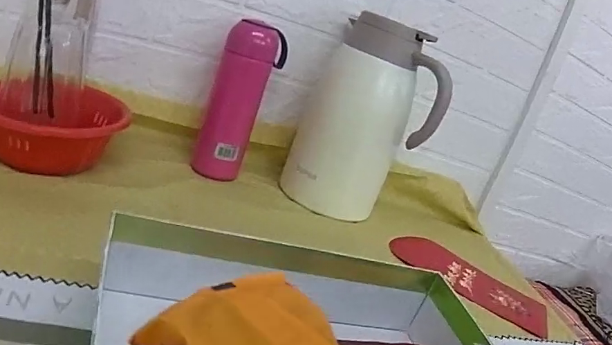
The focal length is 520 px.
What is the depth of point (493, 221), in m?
0.891
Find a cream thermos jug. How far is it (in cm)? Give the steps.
Location: (354, 119)
Opposite edges: (319, 213), (416, 30)
Apparent size = √((416 - 319)² + (213 - 30)²) = 207 px
True size ≈ 26.0 cm
Distance = focal length · true size / apparent size = 520 · 26.0 / 207 = 65.3 cm
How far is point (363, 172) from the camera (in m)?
0.639
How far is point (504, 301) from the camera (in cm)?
60.9
